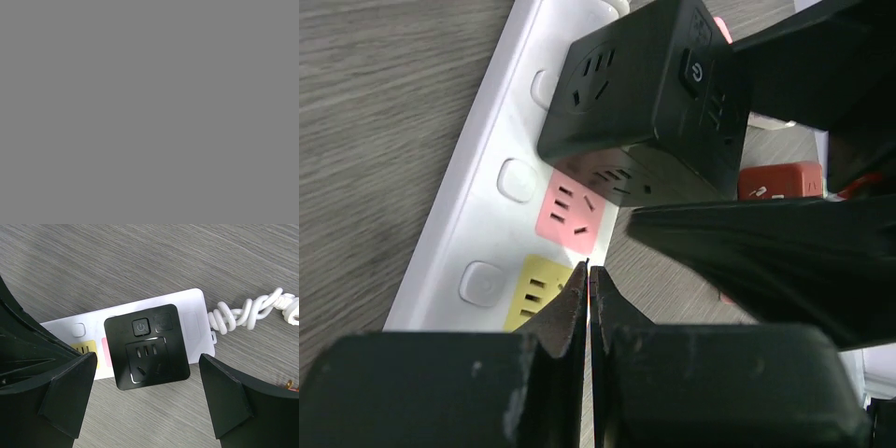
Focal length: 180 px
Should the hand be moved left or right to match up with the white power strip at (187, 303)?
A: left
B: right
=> B
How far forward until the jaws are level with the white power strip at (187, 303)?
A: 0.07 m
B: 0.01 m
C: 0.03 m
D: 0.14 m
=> A
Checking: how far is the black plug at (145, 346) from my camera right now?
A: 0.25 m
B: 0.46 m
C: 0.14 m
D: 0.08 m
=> C
